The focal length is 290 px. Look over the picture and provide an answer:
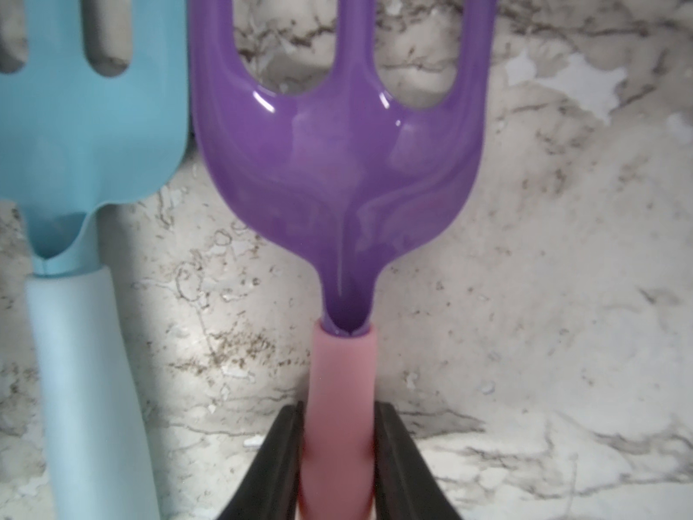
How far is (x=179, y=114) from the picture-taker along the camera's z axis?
70mm

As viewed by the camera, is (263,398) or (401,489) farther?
(263,398)

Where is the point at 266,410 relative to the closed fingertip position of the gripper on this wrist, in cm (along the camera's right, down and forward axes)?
(-2.3, -0.2, 0.4)

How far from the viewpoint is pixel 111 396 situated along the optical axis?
3.04 inches

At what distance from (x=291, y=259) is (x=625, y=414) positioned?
12.6 centimetres

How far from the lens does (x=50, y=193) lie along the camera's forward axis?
2.74 inches

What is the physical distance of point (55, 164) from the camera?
69 mm

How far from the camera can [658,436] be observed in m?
0.111

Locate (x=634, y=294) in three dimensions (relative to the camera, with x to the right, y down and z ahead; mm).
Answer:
(90, 10, 97)

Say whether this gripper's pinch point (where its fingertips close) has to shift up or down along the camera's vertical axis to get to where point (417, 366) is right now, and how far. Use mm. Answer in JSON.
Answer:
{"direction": "up", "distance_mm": 17}

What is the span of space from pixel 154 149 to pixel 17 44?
46mm

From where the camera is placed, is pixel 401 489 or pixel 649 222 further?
pixel 649 222

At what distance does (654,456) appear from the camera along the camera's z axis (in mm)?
113

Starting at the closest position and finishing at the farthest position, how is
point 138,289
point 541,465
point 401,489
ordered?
point 401,489, point 138,289, point 541,465

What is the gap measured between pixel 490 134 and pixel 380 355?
0.069 metres

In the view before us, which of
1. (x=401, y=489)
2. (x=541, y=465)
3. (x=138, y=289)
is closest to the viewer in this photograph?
(x=401, y=489)

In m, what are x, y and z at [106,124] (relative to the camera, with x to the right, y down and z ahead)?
(-0.061, -0.032, 0.069)

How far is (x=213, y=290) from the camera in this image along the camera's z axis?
8.9 cm

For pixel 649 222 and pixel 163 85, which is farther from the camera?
pixel 649 222

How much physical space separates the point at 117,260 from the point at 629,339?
0.164m

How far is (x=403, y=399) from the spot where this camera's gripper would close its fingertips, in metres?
0.026

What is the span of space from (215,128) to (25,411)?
0.114 meters

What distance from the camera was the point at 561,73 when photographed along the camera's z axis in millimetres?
80

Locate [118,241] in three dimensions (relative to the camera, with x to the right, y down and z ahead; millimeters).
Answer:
(-69, -5, 83)

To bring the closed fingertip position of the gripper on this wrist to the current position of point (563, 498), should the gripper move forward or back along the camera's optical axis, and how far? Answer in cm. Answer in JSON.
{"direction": "forward", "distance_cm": 2.0}

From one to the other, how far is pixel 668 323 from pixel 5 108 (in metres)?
0.198

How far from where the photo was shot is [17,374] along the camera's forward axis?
9.1cm
